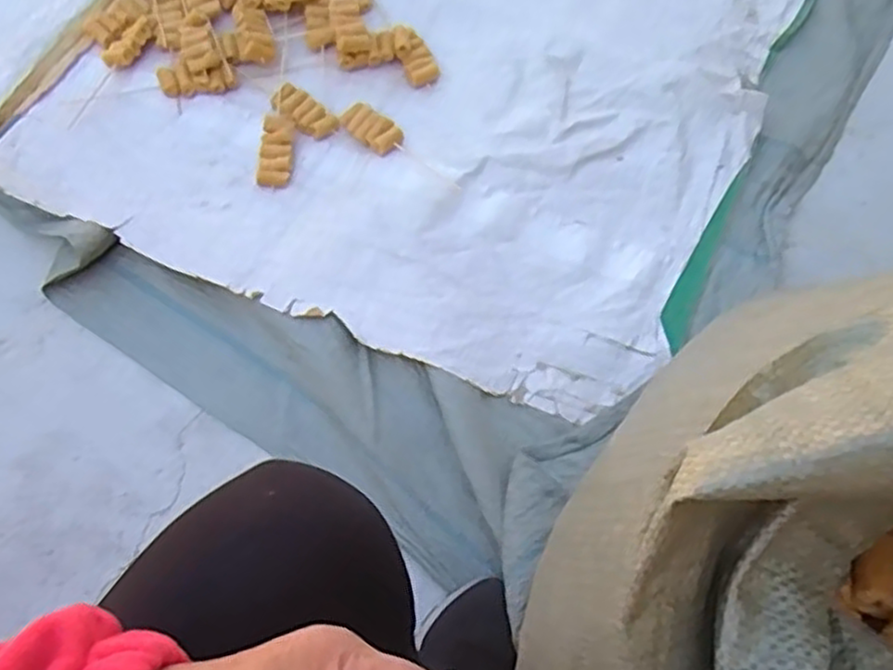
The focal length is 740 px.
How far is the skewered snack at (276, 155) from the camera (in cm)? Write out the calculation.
Opposite edges: (280, 115), (272, 187)
Physical size ≈ 9.2 cm
Size in the image = sqrt((280 - 272)^2 + (187 - 115)^2) = 72 px
Depth = focal length * physical size / size in the image = 740 * 9.2 / 72 = 94.6 cm
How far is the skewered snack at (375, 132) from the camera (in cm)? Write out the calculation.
Opposite edges: (344, 111), (399, 146)
Physical size ≈ 8.2 cm
Size in the image = sqrt((399 - 344)^2 + (146 - 111)^2) = 65 px
Depth = focal length * physical size / size in the image = 740 * 8.2 / 65 = 93.4 cm
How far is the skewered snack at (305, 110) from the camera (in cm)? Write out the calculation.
Opposite edges: (276, 92), (332, 134)
Physical size ≈ 9.2 cm
Size in the image = sqrt((332 - 276)^2 + (134 - 92)^2) = 70 px
Depth = focal length * physical size / size in the image = 740 * 9.2 / 70 = 97.3 cm
